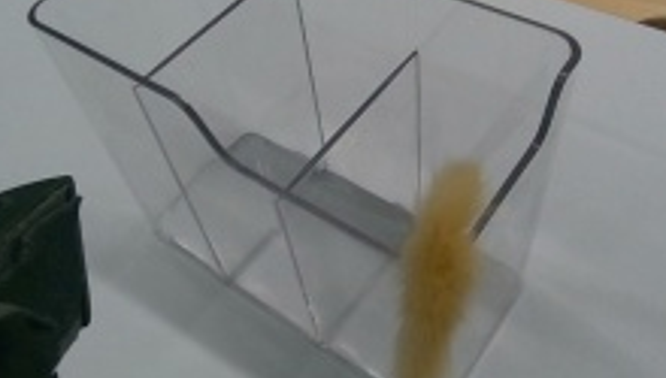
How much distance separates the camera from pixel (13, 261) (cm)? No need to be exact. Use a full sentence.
Pixel (13, 261) lies at roughly 7 cm from the camera.
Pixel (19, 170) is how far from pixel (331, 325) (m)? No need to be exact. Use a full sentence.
The distance from pixel (331, 325) to pixel (19, 170) is 0.16 m.
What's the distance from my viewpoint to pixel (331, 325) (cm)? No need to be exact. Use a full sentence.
Pixel (331, 325) appears at a camera distance of 19 cm.
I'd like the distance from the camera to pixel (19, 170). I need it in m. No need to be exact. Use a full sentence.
Relative to the camera, pixel (19, 170) sits at a depth of 0.28 m.
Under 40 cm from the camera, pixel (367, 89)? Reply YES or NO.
YES
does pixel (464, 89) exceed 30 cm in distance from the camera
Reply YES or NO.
NO
